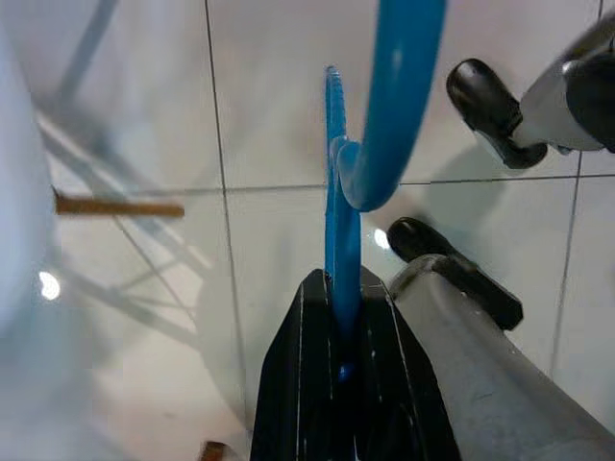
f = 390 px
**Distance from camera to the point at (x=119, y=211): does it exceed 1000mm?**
no

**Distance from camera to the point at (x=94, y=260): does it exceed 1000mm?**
no

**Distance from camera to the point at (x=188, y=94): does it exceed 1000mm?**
no

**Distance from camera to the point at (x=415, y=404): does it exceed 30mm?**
yes

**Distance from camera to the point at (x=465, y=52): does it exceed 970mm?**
no

